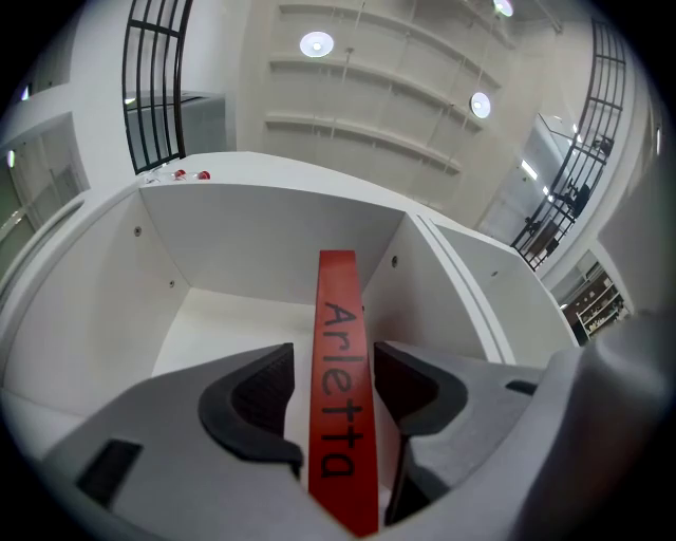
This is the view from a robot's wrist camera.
Is pixel (333, 389) out past 2 inches from the camera? -> yep
Tell me how far into the scene pixel (256, 254) sits, measured from the camera. -> 9.1 inches
Of pixel (395, 246) and pixel (311, 129), which has the smaller depth? -> pixel (395, 246)
Let me know the depth of pixel (423, 320). -> 5.2 inches
Is pixel (200, 186) set back farther from the camera than pixel (270, 135)? -> nope
